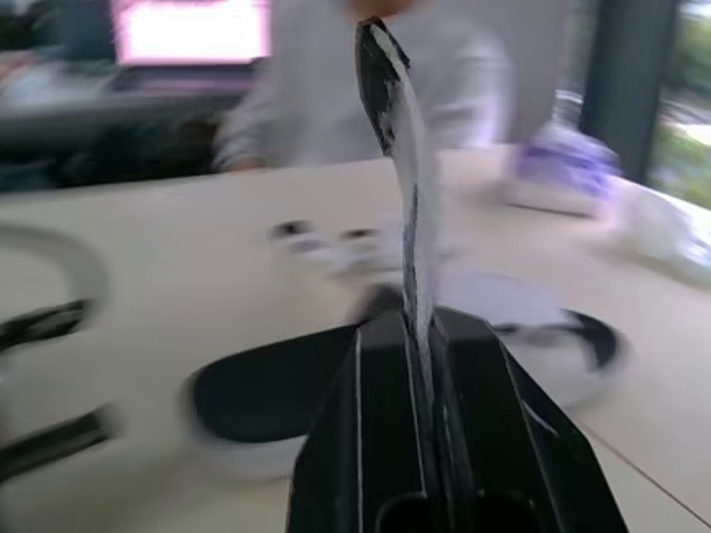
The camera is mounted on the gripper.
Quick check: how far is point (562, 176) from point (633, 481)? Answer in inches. 16.0 inches
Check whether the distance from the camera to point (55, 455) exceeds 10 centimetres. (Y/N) Y
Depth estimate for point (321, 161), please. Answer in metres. 1.002 metres
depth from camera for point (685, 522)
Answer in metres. 0.283 metres
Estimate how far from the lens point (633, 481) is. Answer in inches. 12.1 inches
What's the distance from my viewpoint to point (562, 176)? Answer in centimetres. 65.3 centimetres
